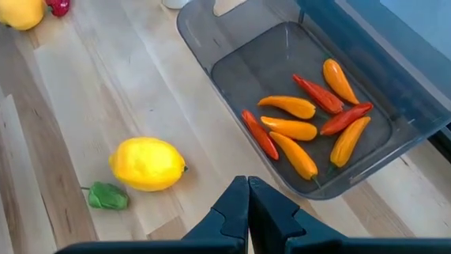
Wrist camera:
Q1. For a 3 centimeters opening, is the yellow fruit at column 147, row 162 narrow enough?
A1. no

Q2. Compute the depth of the yellow fruit at column 147, row 162 in camera coordinates.
A2. about 21.9 centimeters

